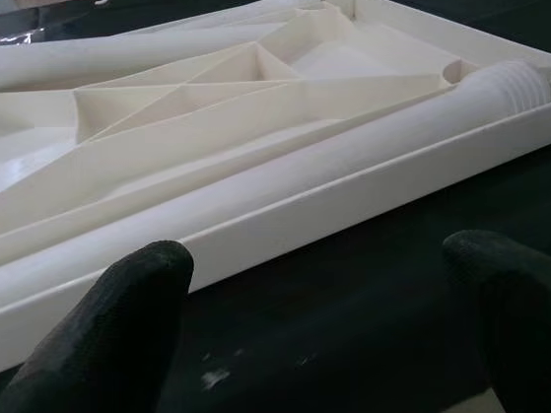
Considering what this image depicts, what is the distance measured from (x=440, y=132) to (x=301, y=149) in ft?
0.247

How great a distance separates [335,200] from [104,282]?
0.449 ft

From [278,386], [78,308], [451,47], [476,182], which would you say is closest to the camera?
[78,308]

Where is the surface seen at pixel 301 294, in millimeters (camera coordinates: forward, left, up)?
(184, -12, -40)

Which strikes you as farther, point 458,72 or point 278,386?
point 458,72

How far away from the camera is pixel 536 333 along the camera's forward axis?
0.065 metres

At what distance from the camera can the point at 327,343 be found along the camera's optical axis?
169mm

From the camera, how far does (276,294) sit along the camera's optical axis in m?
0.185

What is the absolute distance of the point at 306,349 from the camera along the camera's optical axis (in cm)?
16.8

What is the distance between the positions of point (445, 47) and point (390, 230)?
0.695 feet

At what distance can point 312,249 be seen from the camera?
0.202 metres

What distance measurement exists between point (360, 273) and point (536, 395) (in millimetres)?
123

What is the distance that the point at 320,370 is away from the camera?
0.166m

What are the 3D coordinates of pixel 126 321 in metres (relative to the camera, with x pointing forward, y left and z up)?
(0.069, 0.025, -0.019)

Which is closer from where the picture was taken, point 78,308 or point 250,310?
point 78,308

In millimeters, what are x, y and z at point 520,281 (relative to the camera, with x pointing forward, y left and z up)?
(70, -44, -13)

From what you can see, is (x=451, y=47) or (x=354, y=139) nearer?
(x=354, y=139)

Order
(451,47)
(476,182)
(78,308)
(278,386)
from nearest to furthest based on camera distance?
(78,308), (278,386), (476,182), (451,47)

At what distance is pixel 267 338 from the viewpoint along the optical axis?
0.172 metres

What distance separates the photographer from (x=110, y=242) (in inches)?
6.76

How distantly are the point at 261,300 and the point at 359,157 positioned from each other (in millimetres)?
82

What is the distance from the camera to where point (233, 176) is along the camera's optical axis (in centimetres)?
18.9

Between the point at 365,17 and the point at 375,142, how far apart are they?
0.309 meters
